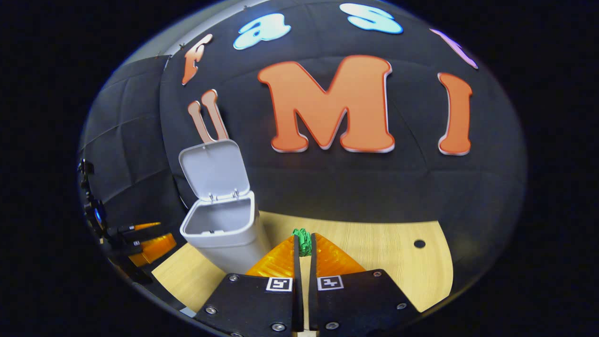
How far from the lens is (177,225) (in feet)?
2.206

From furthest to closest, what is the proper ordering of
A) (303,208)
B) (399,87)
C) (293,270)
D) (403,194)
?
(303,208)
(403,194)
(399,87)
(293,270)

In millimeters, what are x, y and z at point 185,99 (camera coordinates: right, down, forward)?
(-553, -387, 512)

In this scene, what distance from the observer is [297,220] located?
63.0 centimetres

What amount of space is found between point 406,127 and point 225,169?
0.513 m

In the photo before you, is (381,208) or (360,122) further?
(381,208)

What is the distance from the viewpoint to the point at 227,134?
514mm

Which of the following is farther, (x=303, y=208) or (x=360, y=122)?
(x=303, y=208)

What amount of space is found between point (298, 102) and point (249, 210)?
0.399m

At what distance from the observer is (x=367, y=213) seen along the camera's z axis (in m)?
0.502

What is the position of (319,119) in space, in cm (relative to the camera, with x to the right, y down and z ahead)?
(5.3, -14.8, 38.1)

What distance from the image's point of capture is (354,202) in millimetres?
494

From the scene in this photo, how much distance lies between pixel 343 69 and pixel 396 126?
215mm

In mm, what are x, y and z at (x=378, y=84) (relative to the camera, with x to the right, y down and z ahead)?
(195, -238, 287)

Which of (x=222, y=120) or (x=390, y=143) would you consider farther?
(x=222, y=120)

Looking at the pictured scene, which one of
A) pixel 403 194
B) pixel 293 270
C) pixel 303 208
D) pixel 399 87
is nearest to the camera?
pixel 293 270

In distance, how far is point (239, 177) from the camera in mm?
417

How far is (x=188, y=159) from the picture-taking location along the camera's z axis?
33.7 centimetres

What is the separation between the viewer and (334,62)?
293 mm

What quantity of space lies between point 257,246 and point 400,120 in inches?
19.66

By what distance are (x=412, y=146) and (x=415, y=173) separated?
0.336 ft

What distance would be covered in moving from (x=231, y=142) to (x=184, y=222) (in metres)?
0.277

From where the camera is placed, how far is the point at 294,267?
0.079m
